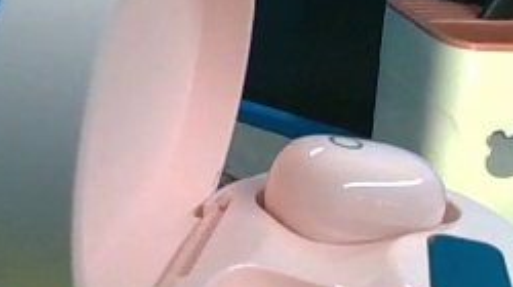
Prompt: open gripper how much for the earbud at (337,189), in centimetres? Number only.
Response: 1.1

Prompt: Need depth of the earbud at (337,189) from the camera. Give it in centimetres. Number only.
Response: 8.3

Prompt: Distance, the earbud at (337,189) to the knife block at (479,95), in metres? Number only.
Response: 0.481

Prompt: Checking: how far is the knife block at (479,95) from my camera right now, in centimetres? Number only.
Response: 55.6

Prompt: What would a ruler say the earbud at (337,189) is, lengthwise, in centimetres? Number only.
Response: 2.0

